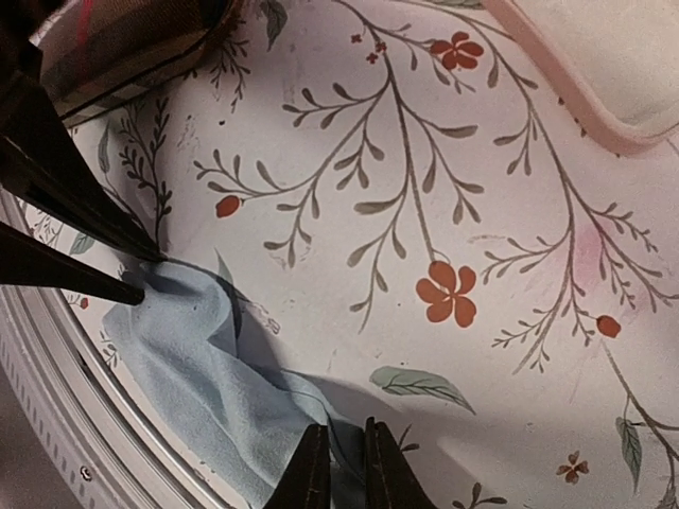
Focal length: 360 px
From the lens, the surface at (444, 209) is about 10 cm away.
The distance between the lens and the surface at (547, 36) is 7 cm.
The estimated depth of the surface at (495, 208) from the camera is 9 cm.
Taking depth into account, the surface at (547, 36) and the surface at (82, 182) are 14 cm apart.
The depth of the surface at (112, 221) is 11 cm.
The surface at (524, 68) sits 9 cm from the camera.
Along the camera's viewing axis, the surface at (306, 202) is 11 cm out.
